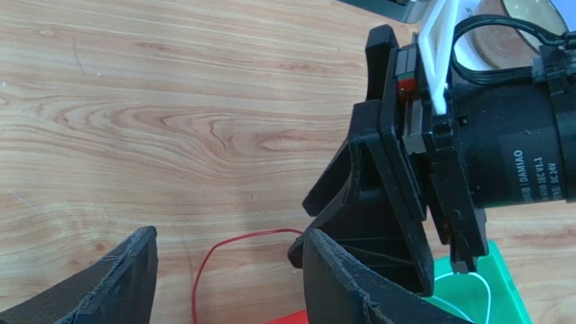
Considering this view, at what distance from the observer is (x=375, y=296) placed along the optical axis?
0.305ft

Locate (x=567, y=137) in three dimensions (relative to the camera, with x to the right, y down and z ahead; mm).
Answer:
(100, -9, 181)

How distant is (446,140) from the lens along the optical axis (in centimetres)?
17.7

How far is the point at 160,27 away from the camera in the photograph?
1.261 ft

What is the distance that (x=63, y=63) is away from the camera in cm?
32.3

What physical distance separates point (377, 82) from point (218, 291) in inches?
6.93

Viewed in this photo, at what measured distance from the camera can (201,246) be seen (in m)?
0.32

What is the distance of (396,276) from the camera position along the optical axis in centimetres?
23.3

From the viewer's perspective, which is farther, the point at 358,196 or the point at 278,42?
the point at 278,42

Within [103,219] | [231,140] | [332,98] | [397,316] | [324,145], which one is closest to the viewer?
[397,316]

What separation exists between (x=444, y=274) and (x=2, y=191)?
31.9cm

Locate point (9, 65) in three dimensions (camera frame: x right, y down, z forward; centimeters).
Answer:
(-19.0, -6.6, 30.1)

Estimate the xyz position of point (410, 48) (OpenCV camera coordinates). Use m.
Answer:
(0.051, -0.048, 0.207)

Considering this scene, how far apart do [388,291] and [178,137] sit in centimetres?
27.7

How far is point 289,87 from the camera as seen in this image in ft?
1.43

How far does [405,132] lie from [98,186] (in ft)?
0.69

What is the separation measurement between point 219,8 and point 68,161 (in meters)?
0.21

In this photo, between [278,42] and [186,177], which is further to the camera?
[278,42]

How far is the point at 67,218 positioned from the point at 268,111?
0.635 ft

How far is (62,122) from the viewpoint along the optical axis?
30.5 cm

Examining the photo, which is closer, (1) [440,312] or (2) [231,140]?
(1) [440,312]

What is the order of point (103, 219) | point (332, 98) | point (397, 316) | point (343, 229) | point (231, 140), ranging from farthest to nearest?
point (332, 98)
point (231, 140)
point (103, 219)
point (343, 229)
point (397, 316)

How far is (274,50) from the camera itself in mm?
446
